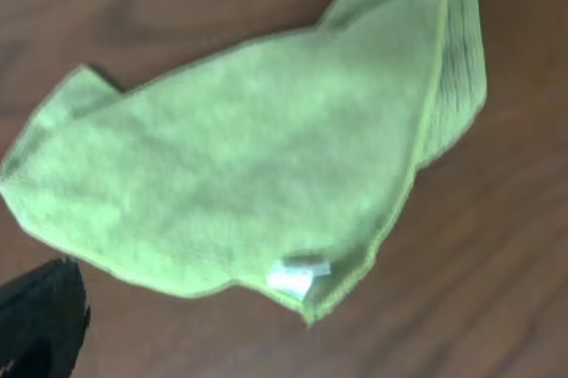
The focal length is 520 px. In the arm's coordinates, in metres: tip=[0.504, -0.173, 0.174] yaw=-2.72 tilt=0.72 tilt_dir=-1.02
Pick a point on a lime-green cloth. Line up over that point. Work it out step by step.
Lime-green cloth: pixel (224, 173)
Spot straight below the gripper: (369, 281)
Error right in the image ≈ -0.075 m
Error up in the image ≈ 0.053 m
Image right, in the arm's axes = (cos(yaw), sin(yaw)) = (cos(-2.72), sin(-2.72)) = (-0.912, -0.409)
Image up, in the arm's axes = (-sin(yaw), cos(yaw)) = (0.409, -0.912)
Move = error right * image right + error up * image up = -0.075 * (-0.912, -0.409) + 0.053 * (0.409, -0.912) = (0.090, -0.018) m
New position = tip + move = (0.504, -0.173) + (0.090, -0.018) = (0.594, -0.191) m
Length of the move = sqrt(0.090^2 + (-0.018)^2) = 0.092 m
Lined up before the move (within 0.02 m)? 0.092 >= 0.02, so no
